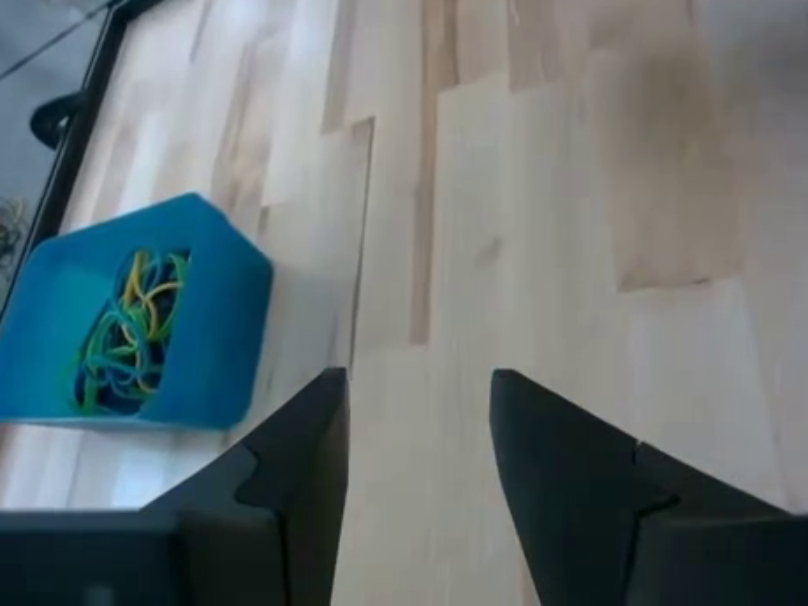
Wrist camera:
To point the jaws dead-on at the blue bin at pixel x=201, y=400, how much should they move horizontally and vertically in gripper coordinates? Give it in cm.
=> 9.7cm to the left; 9.7cm down
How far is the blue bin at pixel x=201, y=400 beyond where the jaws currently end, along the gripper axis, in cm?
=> ~16.1cm
